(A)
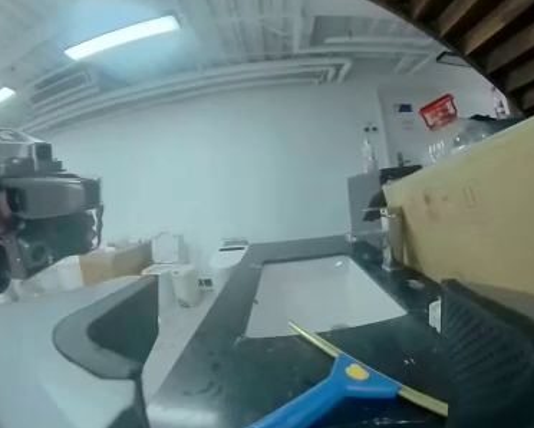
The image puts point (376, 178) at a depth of 0.9 m.
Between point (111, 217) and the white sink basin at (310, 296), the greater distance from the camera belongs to point (111, 217).
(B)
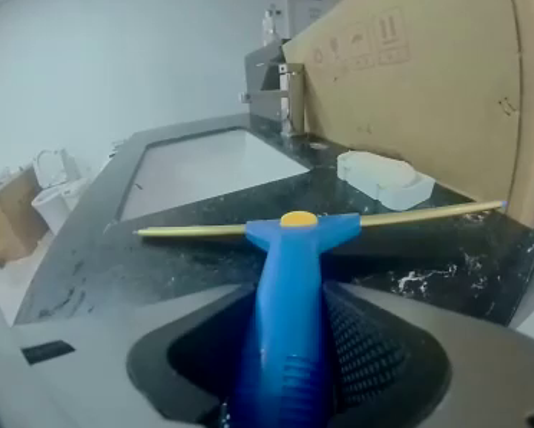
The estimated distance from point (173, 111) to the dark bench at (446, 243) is 2.6 m.
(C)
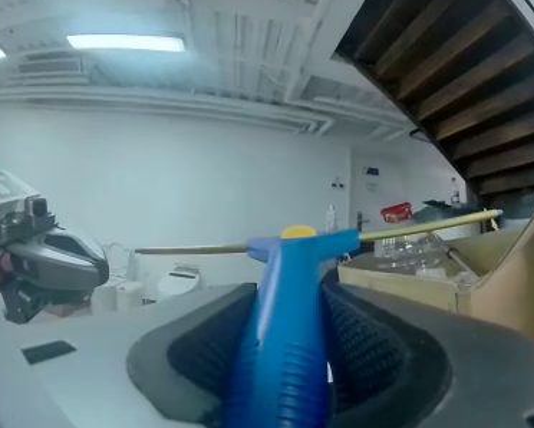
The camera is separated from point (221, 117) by 2.7 m.
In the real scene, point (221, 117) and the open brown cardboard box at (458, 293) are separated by 2.9 m, point to point.
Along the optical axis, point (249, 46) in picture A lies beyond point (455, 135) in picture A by 1.7 m.
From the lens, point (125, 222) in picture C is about 2.5 m away.
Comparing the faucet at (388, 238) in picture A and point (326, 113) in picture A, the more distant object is point (326, 113) in picture A.
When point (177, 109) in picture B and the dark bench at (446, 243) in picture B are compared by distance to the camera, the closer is the dark bench at (446, 243) in picture B.
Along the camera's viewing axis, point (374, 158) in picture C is 3.1 m out.
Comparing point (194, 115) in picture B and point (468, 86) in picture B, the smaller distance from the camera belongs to point (468, 86) in picture B.
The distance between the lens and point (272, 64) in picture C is 1.9 m.
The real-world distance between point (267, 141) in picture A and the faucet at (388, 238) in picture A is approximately 2.4 m.
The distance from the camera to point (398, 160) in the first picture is 2.5 m.
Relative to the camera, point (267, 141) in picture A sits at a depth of 2.6 m.
